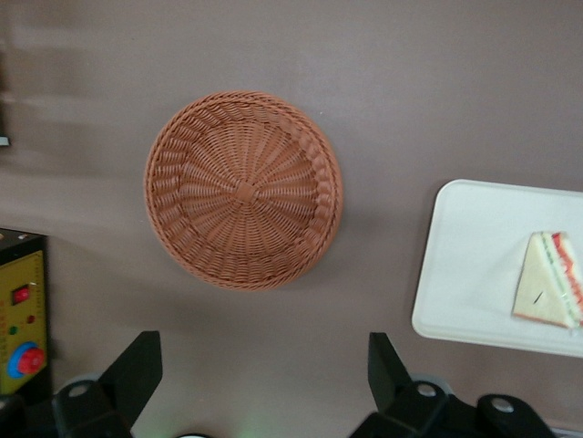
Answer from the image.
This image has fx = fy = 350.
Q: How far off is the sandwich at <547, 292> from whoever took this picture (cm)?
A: The depth is 56.7 centimetres.
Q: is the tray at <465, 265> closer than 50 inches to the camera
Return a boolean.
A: True
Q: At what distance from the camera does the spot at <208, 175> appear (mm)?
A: About 554 millimetres.
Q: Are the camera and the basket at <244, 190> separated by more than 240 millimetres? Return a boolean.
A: True
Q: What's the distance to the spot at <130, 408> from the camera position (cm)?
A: About 12.2 centimetres.
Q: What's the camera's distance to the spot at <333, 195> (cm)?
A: Depth: 49.9 centimetres.
